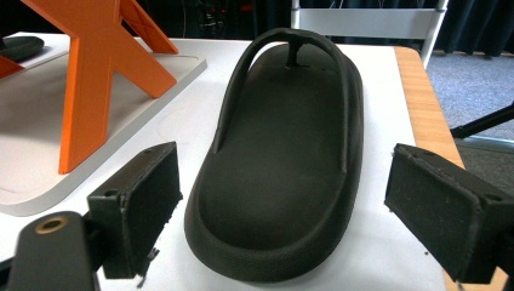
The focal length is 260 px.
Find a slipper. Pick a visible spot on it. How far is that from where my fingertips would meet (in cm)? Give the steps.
Where the fingertips would meet: pixel (277, 160), depth ≈ 11.2 cm
Slipper: pixel (270, 203), depth ≈ 14.2 cm
Forward = object depth - fingertip depth = 14.2 - 11.2 = 3.0 cm
Right of the fingertips ≈ -0.1 cm
Down from the fingertips ≈ 2.5 cm
Straight-line distance = sqrt(forward^2 + right^2 + down^2) = sqrt(3.0^2 + (-0.1)^2 + 2.5^2) = 3.9 cm
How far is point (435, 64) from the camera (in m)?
1.66
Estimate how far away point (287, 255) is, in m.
0.11
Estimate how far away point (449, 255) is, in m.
0.07
